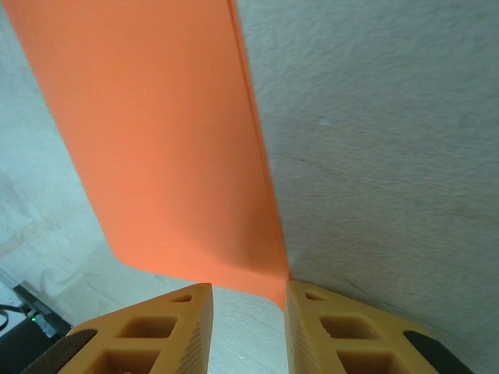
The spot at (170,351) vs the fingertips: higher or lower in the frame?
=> lower
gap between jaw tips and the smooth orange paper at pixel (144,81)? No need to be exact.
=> 7 cm
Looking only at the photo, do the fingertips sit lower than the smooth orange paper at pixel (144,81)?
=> yes
